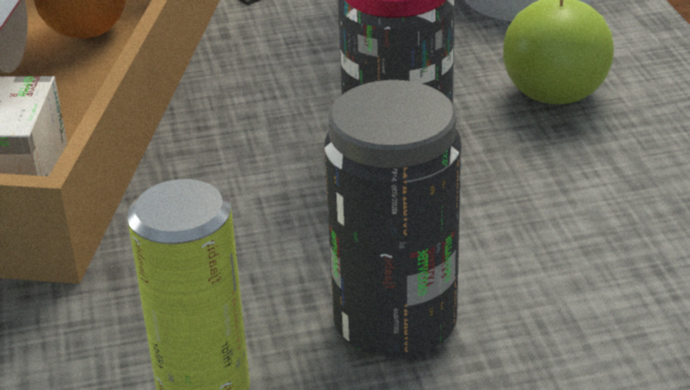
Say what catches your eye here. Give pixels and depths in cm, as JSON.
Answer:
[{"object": "can", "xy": [189, 286], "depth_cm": 65.4}]

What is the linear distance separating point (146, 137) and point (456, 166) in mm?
321

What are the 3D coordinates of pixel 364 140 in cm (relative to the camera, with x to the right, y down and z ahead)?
(1.0, -2.9, 66.7)

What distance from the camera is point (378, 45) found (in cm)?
84.6

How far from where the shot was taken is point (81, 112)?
0.98 meters

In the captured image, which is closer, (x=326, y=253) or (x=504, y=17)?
(x=326, y=253)

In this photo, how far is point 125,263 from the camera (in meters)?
0.83

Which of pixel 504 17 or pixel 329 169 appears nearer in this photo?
pixel 329 169

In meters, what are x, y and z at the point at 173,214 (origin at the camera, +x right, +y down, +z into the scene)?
(-0.087, 0.010, 0.649)

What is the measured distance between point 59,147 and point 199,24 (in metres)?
0.20

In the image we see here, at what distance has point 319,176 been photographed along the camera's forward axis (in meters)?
0.90

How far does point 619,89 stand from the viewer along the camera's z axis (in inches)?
38.73

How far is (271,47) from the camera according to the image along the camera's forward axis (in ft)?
3.46

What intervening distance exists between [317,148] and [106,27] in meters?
0.24

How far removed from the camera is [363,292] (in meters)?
0.72

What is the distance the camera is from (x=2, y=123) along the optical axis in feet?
2.79

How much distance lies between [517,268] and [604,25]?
0.23 m

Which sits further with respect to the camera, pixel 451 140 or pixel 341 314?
pixel 341 314
